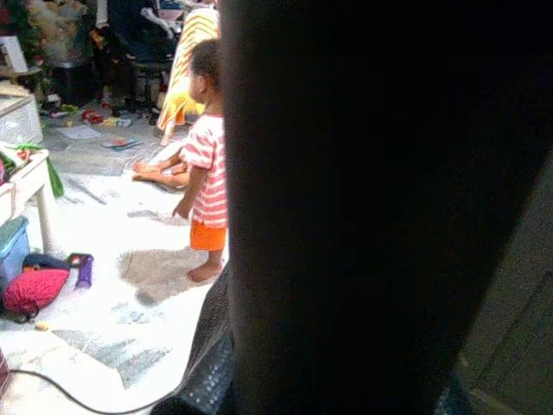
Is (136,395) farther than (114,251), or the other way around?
(114,251)

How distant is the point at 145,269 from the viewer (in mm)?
1311

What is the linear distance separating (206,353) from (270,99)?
0.174 ft

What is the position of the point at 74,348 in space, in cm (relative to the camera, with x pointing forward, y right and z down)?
(99.1, -57.0, 41.6)

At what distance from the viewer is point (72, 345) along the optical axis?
3.272 feet

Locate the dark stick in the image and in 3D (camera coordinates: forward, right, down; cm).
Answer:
(345, 216), at (5.9, 1.2, 0.3)

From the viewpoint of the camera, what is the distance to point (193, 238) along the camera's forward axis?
1.160m

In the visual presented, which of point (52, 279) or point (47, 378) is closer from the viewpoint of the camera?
point (47, 378)

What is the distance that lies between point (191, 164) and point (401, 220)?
1015 mm

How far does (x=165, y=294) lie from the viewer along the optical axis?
121.6cm

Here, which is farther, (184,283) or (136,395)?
(184,283)

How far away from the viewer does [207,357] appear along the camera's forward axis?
0.235ft

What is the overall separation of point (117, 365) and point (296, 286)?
109.0 centimetres

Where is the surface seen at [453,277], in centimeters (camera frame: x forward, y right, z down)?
(6.2, 3.1, 1.3)

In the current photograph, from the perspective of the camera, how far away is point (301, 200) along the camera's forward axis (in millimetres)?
60

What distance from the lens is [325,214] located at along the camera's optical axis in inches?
2.36

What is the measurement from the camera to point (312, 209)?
0.060 m

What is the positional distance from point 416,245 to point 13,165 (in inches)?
47.88
